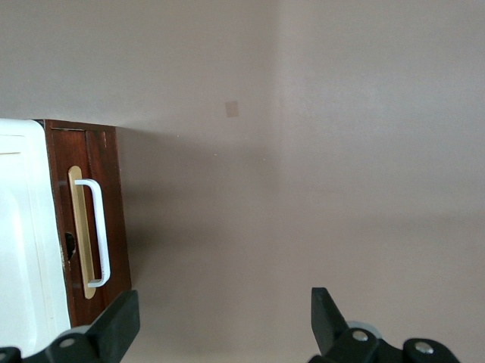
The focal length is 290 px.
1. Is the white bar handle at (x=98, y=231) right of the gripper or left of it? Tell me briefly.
For the white bar handle at (x=98, y=231), it's left.
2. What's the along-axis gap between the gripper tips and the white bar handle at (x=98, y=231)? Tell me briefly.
27.2cm along the approach axis.
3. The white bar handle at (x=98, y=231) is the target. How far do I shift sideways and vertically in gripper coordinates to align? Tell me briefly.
Move 20.6cm to the left and 6.1cm down.
